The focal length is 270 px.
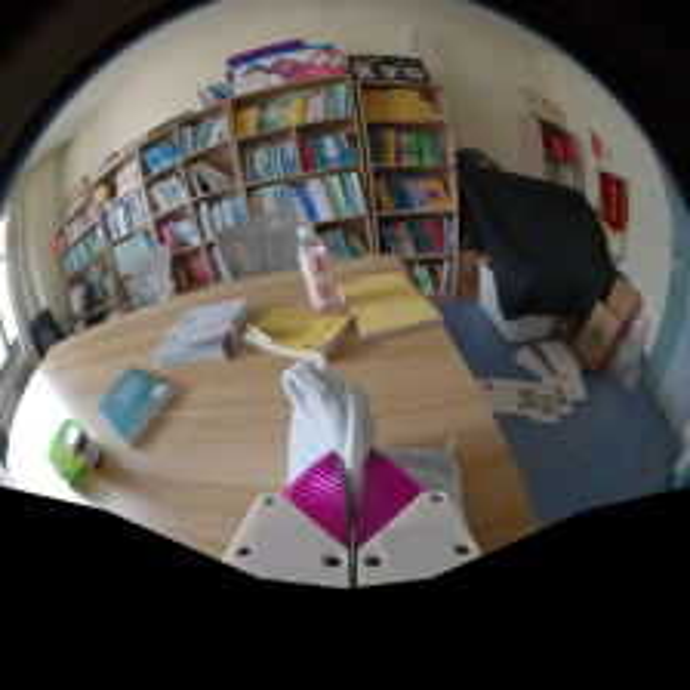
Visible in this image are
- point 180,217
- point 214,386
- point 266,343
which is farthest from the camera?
point 180,217

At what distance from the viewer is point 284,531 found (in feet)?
0.25

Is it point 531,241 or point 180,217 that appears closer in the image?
point 531,241

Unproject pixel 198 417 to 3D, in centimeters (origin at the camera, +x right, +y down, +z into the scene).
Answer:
(-26.7, 13.3, 42.6)

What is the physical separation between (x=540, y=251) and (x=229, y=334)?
68.71 inches

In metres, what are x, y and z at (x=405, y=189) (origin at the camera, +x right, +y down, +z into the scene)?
(0.405, -1.053, 1.585)

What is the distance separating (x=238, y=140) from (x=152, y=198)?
2.665ft

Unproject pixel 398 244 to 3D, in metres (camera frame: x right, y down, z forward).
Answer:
(0.380, -0.707, 1.802)

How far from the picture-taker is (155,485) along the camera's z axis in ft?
1.01

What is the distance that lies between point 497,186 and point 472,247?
517 mm

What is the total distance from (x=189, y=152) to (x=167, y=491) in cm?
199.0

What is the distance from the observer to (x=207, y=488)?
312mm

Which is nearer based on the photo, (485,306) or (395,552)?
(395,552)

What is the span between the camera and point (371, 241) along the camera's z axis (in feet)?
5.80

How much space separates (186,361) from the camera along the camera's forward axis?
21.66 inches

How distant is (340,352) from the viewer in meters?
0.52

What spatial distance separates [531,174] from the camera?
148.0 cm

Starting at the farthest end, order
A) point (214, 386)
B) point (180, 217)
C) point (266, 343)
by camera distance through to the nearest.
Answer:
point (180, 217) → point (266, 343) → point (214, 386)

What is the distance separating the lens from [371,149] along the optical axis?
1.40 metres

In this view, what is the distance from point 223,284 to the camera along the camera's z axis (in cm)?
92.3

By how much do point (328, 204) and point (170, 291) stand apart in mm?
1245

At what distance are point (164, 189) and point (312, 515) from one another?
2.20 meters

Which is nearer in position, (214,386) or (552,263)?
(214,386)
